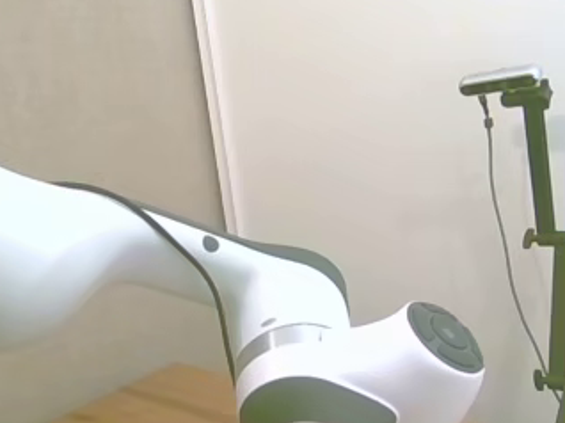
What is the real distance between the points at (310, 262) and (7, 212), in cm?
25.0
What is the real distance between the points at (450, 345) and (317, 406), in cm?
10.2
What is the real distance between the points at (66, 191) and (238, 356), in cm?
17.2
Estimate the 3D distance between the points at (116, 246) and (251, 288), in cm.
12.8
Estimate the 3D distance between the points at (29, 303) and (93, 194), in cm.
10.9
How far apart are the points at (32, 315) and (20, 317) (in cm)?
0.7
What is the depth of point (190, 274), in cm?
53.1
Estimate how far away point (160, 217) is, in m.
0.508
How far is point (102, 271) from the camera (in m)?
0.437
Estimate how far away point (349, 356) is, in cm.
47.8
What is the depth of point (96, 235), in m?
0.427
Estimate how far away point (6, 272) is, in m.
0.374
